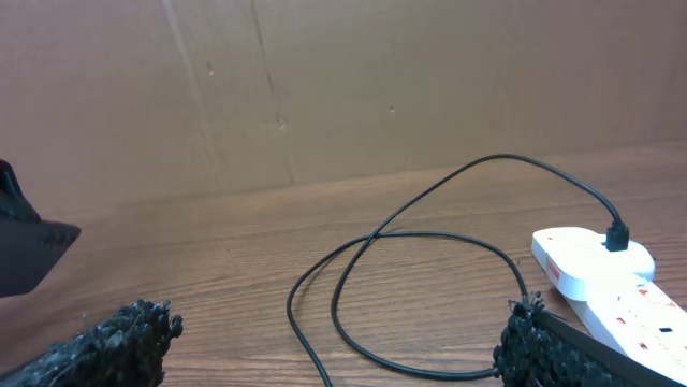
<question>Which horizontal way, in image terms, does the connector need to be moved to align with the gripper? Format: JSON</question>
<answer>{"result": "left"}</answer>
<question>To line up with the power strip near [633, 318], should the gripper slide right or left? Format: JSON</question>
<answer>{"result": "right"}</answer>
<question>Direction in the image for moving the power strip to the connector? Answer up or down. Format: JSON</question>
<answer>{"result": "up"}</answer>
